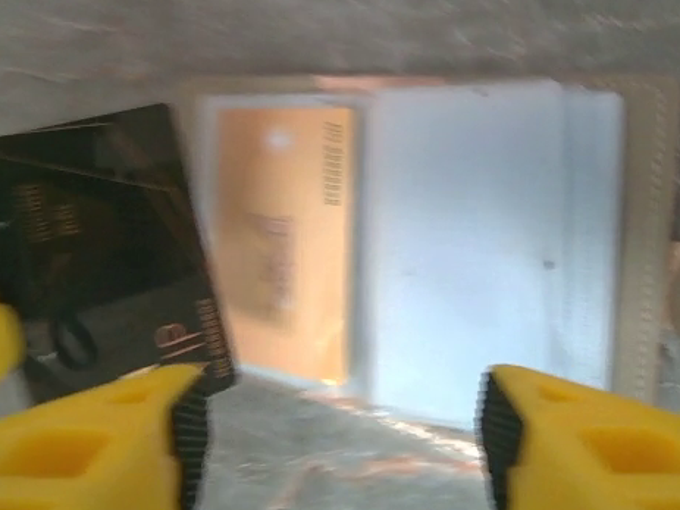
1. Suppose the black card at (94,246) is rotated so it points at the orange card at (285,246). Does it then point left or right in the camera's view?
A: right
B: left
A
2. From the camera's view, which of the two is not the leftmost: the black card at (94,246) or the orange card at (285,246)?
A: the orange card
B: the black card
A
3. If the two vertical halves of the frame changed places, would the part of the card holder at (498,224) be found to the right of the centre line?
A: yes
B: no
B
